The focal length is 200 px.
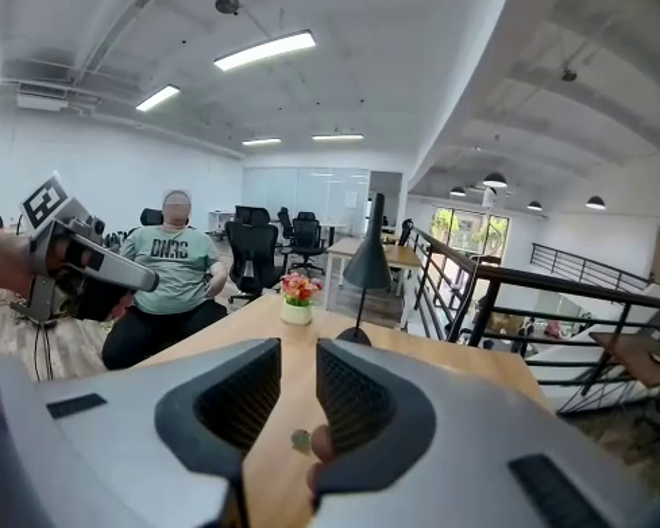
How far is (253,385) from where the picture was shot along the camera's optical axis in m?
0.074

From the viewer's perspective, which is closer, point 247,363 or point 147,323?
point 247,363

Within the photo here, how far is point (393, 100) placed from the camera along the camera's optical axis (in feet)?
11.106

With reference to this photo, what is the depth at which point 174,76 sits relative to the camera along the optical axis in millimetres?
2192

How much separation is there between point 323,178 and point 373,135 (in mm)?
1797

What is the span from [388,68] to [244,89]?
290.2 cm

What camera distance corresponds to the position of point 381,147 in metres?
4.825

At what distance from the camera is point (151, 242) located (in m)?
0.941

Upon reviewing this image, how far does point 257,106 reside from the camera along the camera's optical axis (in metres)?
3.867

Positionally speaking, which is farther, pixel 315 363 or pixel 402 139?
pixel 402 139

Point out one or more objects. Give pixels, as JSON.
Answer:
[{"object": "strawberry", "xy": [300, 440]}]

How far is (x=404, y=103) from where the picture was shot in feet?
11.214

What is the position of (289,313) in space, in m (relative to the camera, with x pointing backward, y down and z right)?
(-0.785, 0.199, -0.156)

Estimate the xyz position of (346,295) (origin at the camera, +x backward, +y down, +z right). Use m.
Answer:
(-2.961, 0.451, 0.238)

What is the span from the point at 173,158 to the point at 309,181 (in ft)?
12.768

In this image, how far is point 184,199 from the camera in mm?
1092

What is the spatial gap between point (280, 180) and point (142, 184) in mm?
3777

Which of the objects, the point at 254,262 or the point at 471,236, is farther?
the point at 471,236
